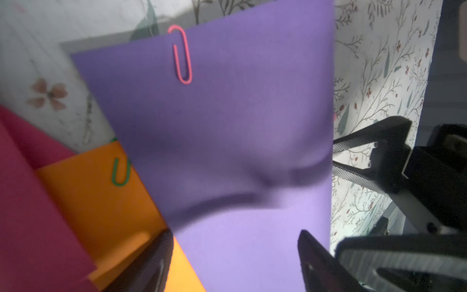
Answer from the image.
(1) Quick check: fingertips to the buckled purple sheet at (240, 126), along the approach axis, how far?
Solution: About 3.0 cm.
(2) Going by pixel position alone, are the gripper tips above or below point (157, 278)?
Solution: Above.
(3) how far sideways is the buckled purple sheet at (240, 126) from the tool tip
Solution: 0.4 cm to the right.
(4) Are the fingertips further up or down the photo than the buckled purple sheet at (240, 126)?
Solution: Down.
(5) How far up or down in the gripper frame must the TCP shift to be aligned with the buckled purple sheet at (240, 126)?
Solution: 5.3 cm up.
